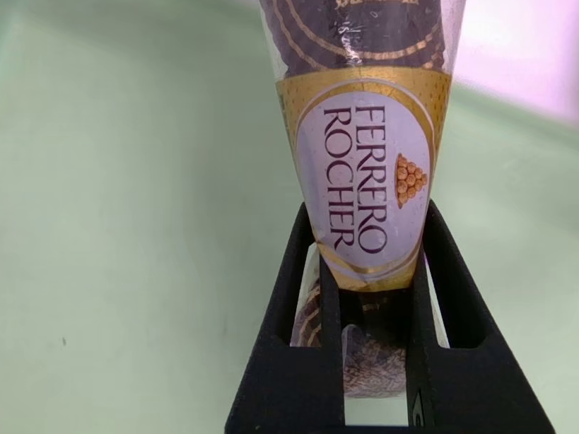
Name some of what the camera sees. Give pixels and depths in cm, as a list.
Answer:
- wrapped snack roll (361, 171): 8.4 cm

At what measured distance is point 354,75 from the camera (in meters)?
0.078

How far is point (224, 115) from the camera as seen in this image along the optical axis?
0.733ft

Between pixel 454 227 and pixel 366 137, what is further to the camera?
pixel 454 227

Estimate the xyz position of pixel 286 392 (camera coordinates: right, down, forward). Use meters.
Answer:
(0.000, 0.027, 0.071)

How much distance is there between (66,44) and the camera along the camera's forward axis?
0.235m

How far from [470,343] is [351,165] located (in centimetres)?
4.1

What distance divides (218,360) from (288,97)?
6.50 inches

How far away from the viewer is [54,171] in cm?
23.3

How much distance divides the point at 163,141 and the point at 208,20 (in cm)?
6.3

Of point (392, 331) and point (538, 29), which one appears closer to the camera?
point (392, 331)

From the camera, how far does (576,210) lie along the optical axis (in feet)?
0.661

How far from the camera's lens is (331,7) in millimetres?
76

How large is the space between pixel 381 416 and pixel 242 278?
0.289ft

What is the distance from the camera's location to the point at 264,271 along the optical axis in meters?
0.219

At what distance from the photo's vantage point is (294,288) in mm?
94

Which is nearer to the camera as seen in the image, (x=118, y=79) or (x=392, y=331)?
(x=392, y=331)

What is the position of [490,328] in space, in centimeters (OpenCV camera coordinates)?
(3.7, 2.0, 8.1)
